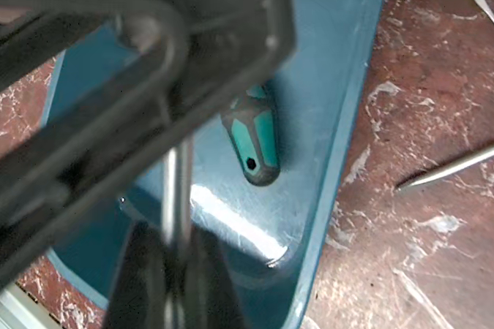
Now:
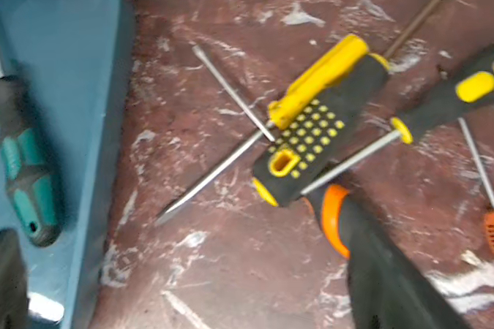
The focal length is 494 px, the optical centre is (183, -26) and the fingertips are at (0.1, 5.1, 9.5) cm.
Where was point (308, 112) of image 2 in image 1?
out of view
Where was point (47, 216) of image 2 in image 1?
[268, 155]
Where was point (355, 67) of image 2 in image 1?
out of view
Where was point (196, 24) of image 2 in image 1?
out of view
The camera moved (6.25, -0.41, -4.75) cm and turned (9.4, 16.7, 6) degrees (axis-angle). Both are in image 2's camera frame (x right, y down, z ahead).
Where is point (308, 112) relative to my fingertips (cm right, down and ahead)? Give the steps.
Same point in image 1: out of view, so can't triangulate
Depth by eye ≈ 26.4 cm
Right of the camera ≈ 6.7 cm
Down from the camera ≈ 6.9 cm
Offset = (right, down, depth) − fingertips = (6.7, 6.9, 26.4) − (0.1, 5.1, 9.5) = (6.6, 1.8, 16.9) cm
Between the fingers? no
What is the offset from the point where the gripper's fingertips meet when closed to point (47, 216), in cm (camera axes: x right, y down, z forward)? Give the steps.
Same point in image 1: (268, 155)
Lens distortion: small
With the camera's turn undone = (268, 155) rotated by (-9.4, -16.7, -6) degrees = (148, 248)
Shift in x = 148 − 47 = 101 px
Pixels from centre = 148 − 183 = -35 px
Depth = (focal length × move right − pixels from centre × move ahead) / shift = (494 × 6.25 − (-35) × (-4.75)) / 101 = (3087.5 − 166.25) / 101 = 2921.25 / 101 = 28.9 cm
Right of the camera ≈ -8.0 cm
Down from the camera ≈ 13.2 cm
Offset = (right, down, depth) − fingertips = (-8.0, 13.2, 28.9) − (0.1, 5.1, 9.5) = (-8.1, 8.1, 19.4) cm
Between the fingers? no
